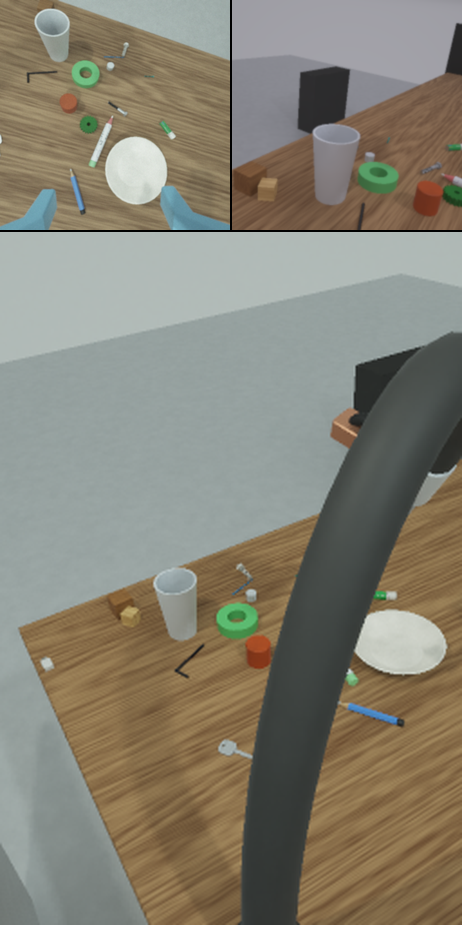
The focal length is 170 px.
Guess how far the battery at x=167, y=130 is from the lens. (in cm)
42.4
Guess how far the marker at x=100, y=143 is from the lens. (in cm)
38.1
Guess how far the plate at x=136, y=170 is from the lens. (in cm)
39.2
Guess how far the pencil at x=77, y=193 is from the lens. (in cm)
34.9
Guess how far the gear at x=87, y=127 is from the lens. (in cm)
38.6
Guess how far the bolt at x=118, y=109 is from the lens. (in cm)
41.7
